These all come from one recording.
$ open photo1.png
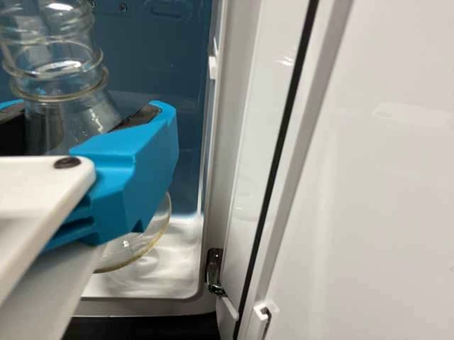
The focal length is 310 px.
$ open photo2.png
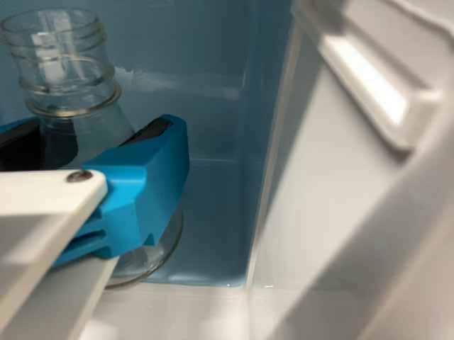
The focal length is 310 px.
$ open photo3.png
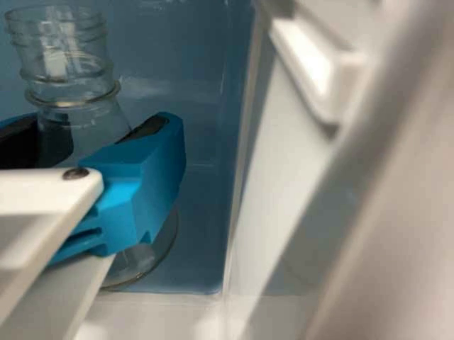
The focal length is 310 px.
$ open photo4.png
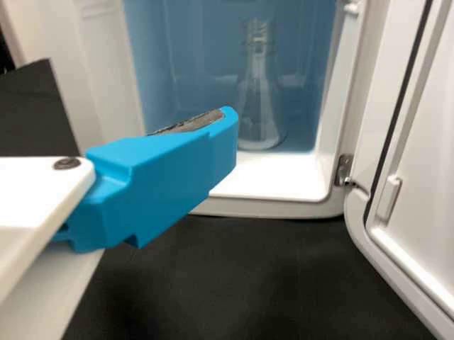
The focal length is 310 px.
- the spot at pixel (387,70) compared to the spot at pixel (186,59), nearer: The spot at pixel (387,70)
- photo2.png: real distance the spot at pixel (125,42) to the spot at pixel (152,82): 31 mm
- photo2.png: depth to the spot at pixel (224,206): 229 mm
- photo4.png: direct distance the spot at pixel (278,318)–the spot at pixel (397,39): 207 mm
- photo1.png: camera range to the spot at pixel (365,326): 106 mm
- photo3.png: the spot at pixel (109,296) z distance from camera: 175 mm
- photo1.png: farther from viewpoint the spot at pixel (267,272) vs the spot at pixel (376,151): The spot at pixel (267,272)
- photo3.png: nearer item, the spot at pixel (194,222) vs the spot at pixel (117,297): The spot at pixel (117,297)
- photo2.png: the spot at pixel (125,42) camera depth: 206 mm
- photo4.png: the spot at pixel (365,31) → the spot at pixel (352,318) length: 206 mm
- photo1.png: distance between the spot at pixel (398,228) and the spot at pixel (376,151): 23 mm
